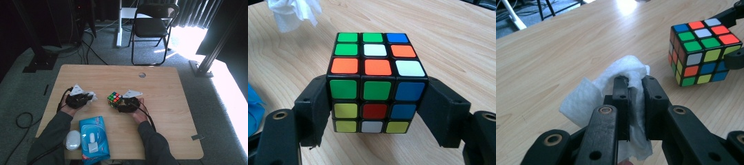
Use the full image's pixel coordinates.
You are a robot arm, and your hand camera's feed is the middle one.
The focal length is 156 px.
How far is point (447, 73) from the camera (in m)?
0.196
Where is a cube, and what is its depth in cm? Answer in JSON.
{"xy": [375, 82], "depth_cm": 7.8}
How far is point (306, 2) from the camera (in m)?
0.157
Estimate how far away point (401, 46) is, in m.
0.099
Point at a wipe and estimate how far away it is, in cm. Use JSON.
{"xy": [293, 7], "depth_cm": 15.9}
